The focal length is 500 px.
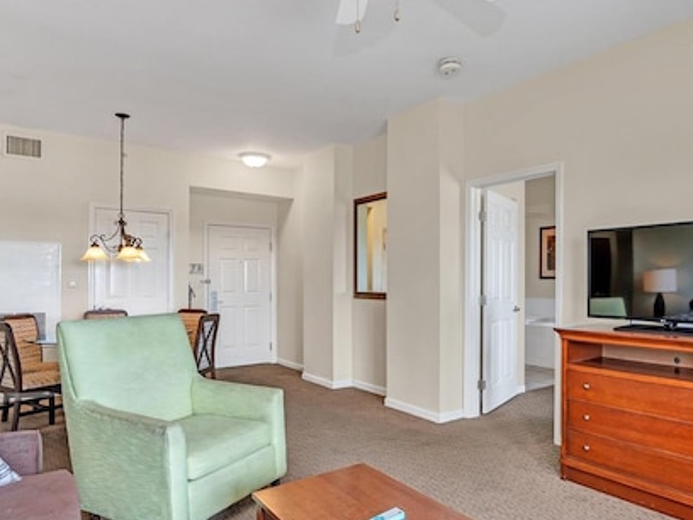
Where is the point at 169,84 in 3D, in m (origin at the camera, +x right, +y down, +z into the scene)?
(-1.34, -1.36, 4.16)

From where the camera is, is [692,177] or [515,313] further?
[515,313]

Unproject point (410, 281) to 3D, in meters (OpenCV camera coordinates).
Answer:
(0.60, 0.19, 4.55)

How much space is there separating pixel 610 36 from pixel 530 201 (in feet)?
13.6

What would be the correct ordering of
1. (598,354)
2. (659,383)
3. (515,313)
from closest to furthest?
(659,383), (598,354), (515,313)

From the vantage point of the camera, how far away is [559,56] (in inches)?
130

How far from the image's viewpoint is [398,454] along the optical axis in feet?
11.3

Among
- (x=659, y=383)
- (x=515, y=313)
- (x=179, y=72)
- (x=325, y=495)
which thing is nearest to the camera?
(x=325, y=495)

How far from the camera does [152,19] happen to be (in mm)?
3146

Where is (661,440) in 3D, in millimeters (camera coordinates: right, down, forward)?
(1605, 922, 2358)

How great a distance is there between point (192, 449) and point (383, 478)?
89 centimetres

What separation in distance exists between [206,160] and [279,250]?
5.48ft

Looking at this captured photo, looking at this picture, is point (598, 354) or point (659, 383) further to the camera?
point (598, 354)

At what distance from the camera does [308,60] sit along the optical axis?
11.8ft

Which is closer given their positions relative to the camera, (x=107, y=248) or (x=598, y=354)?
(x=598, y=354)

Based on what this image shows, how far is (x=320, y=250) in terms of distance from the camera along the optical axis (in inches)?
238

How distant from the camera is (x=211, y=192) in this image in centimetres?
682

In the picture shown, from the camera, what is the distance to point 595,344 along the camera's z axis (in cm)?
293

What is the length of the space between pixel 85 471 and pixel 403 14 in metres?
2.89

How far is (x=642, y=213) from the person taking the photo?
2945mm

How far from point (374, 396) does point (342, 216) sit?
2042mm

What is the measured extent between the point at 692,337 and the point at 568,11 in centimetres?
191

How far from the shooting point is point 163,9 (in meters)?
3.03
